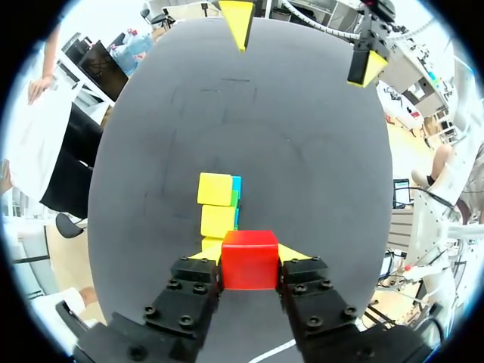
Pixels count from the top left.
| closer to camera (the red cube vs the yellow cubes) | The red cube |
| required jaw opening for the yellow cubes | 35 mm |
